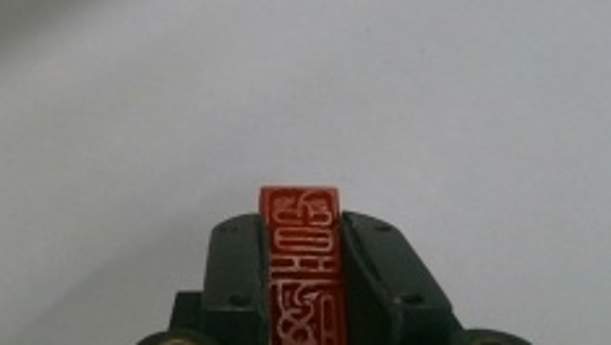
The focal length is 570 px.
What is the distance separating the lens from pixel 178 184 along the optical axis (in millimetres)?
138

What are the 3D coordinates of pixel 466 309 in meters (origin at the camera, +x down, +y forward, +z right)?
(0.032, 0.132, 0.036)

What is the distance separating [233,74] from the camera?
6.27 inches

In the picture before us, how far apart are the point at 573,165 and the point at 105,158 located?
12.2 centimetres

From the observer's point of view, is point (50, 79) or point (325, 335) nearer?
point (325, 335)

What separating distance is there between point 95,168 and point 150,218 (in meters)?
0.020

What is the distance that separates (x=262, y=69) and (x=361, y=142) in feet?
0.115

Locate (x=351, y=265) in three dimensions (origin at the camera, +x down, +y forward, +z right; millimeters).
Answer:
(14, 84, 7)

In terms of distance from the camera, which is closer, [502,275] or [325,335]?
[325,335]

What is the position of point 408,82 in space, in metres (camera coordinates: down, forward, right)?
(-0.025, 0.167, 0.028)

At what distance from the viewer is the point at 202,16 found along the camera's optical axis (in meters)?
0.169

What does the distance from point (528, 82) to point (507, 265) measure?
0.061m

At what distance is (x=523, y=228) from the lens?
146mm

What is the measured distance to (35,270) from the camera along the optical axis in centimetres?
11.9

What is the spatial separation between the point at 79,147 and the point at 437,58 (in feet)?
0.341

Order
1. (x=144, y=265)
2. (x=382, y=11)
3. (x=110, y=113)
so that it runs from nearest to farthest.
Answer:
(x=144, y=265) → (x=110, y=113) → (x=382, y=11)

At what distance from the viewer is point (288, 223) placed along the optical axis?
0.300ft

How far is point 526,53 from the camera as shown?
18.0 centimetres

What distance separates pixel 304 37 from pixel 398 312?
118 mm

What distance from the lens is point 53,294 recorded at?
0.117 m

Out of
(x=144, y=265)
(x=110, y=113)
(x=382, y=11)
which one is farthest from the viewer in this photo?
(x=382, y=11)

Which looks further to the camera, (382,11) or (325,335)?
(382,11)

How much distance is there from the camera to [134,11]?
0.167 meters
